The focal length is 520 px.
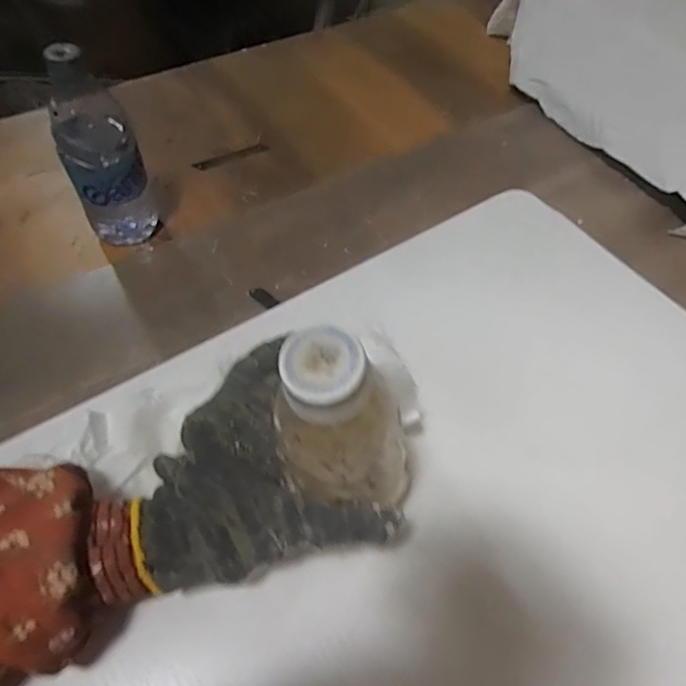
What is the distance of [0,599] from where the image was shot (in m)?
0.211

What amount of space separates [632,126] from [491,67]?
233 millimetres

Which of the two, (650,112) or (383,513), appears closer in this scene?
(383,513)

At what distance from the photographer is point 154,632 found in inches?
10.62

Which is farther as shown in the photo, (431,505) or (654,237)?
(654,237)

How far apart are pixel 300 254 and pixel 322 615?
0.357m

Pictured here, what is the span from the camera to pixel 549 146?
0.679 meters

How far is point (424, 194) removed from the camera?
61.2 cm

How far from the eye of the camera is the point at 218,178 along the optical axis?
603 millimetres

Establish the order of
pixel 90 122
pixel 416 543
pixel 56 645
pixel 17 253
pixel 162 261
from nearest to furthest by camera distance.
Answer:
pixel 56 645 → pixel 416 543 → pixel 90 122 → pixel 162 261 → pixel 17 253

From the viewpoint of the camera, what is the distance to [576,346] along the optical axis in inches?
16.03

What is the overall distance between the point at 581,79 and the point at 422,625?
68.6 cm

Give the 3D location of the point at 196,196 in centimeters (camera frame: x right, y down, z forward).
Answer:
(-16.4, -16.4, 58.8)

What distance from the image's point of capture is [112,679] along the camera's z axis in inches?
10.19

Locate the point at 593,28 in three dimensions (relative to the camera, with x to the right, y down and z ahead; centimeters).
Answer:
(32.1, -40.4, 67.1)

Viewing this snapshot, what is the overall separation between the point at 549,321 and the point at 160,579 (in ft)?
1.066

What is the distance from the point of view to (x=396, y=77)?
0.723 m

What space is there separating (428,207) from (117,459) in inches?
17.24

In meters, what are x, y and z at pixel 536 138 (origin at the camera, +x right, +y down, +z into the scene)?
(0.252, -0.267, 0.683)

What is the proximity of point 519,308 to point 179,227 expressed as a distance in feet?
1.171

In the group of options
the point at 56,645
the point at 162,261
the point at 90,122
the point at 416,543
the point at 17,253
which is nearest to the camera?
the point at 56,645

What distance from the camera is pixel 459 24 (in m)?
0.870
